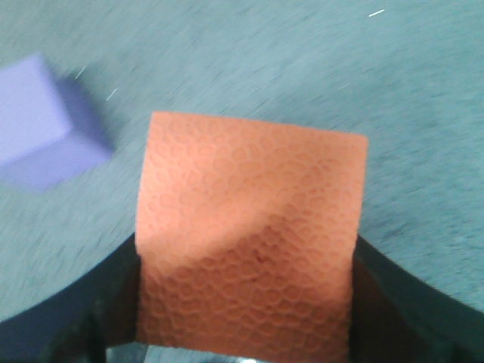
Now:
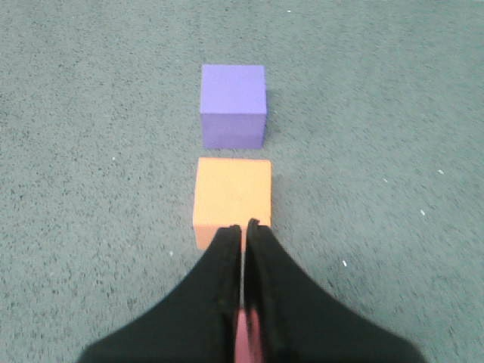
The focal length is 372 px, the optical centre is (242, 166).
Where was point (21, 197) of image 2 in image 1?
out of view
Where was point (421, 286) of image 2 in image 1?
out of view
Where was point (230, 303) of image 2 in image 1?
on the gripper
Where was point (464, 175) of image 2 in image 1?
out of view
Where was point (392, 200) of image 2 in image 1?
out of view
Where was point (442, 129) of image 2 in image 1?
out of view
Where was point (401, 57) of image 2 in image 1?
out of view
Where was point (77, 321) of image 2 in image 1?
out of view
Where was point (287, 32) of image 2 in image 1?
out of view
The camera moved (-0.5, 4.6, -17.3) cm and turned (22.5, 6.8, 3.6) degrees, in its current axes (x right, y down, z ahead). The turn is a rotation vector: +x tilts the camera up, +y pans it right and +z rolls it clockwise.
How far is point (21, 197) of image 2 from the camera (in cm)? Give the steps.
Same point in image 1: out of view, so can't triangulate
Depth ~ 35.1 cm
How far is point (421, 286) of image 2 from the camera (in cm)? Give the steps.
Same point in image 1: out of view, so can't triangulate
Depth ~ 31.9 cm
